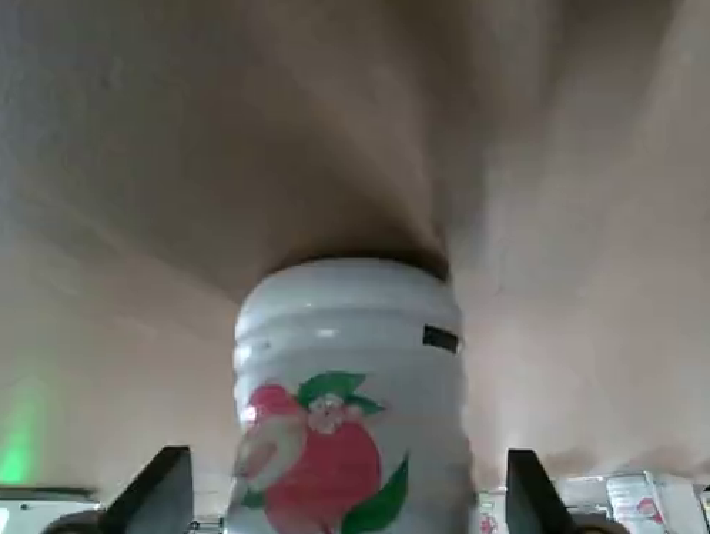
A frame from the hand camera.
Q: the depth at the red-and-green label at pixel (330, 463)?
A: Seen from the camera, the red-and-green label at pixel (330, 463) lies at a depth of 5 inches.
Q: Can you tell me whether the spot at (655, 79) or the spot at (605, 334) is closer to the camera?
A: For the spot at (655, 79) versus the spot at (605, 334), closer to the camera is the spot at (655, 79).
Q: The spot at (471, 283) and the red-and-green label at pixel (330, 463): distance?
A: The 3D distance between the spot at (471, 283) and the red-and-green label at pixel (330, 463) comes to 3 inches.
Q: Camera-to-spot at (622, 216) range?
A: Judging by eye, the spot at (622, 216) is 5 inches from the camera.
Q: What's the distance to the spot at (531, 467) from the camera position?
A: Along the camera's viewing axis, the spot at (531, 467) is 5 inches out.
